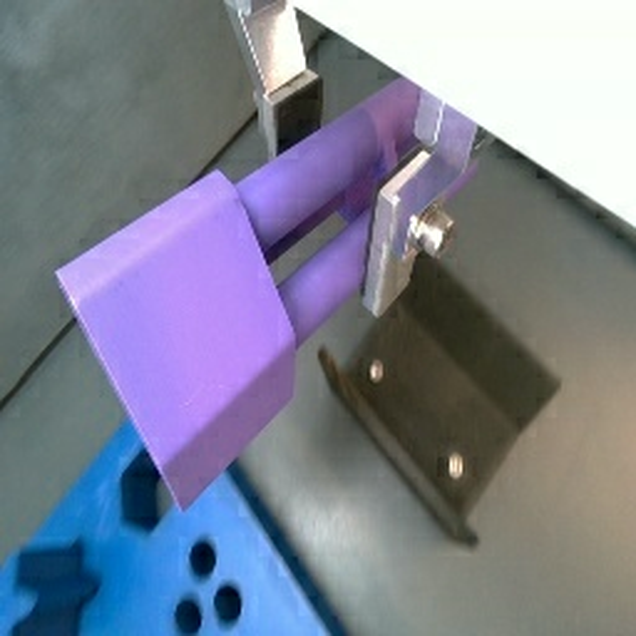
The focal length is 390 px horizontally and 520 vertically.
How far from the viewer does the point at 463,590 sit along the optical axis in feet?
0.865

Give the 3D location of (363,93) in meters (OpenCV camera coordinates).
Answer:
(0.053, -0.171, 0.387)

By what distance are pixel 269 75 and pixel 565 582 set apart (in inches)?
11.54

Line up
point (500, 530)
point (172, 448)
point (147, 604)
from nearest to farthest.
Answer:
point (172, 448) < point (147, 604) < point (500, 530)

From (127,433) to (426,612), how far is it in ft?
0.753

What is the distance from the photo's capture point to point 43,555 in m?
0.235

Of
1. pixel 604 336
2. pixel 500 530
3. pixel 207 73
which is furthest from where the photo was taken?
pixel 207 73

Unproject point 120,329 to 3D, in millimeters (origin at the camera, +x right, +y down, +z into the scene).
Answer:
(-44, 1, 90)

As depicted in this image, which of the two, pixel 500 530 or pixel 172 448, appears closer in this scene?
pixel 172 448

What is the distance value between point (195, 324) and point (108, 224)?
1.026 feet

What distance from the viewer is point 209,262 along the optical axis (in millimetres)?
102

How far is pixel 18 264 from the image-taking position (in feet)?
1.112

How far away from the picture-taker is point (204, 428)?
10.3 centimetres

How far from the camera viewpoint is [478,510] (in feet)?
0.901

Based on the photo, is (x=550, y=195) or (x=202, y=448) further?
(x=550, y=195)

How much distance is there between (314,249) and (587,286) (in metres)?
0.221

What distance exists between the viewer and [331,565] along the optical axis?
28.1cm

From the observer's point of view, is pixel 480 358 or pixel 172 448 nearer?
pixel 172 448

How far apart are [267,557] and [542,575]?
184mm

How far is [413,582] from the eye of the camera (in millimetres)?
270

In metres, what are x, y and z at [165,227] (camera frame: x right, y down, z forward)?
(-0.037, -0.018, 0.098)

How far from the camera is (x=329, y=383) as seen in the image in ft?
1.010

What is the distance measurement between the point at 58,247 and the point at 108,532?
0.201 meters
